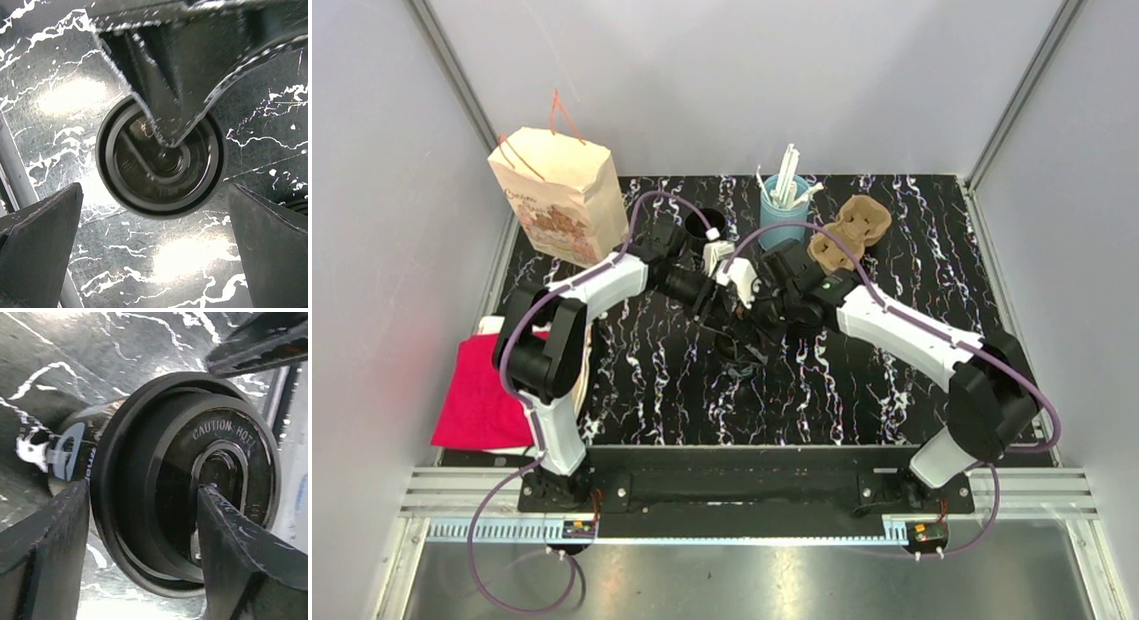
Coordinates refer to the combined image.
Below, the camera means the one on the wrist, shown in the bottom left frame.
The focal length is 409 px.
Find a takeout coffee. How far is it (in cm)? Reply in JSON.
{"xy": [165, 502], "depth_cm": 13.9}
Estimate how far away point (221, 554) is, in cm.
10.5
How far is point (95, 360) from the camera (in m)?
0.242
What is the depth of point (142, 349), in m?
0.267
